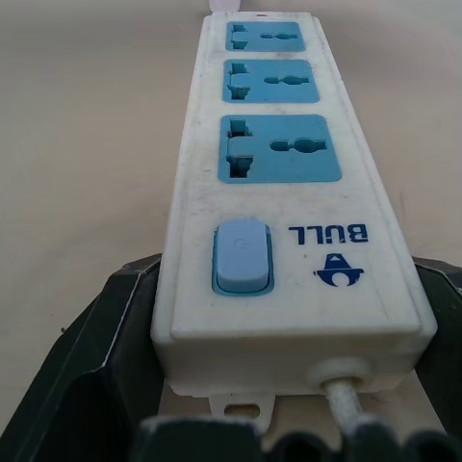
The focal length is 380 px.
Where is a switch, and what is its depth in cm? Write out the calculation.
Location: (242, 247)
Endpoints: (216, 256), (268, 256)
Size in the image = 268 − 216 = 52 px
Actual size ≈ 1.0 cm
Distance from the camera = focal length × actual size / size in the image = 380 × 1.0 / 52 = 7.3 cm
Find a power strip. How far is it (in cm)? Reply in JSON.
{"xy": [291, 293], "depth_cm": 7.3}
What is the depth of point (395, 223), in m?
0.09
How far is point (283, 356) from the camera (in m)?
0.07
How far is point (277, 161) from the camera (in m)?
0.10
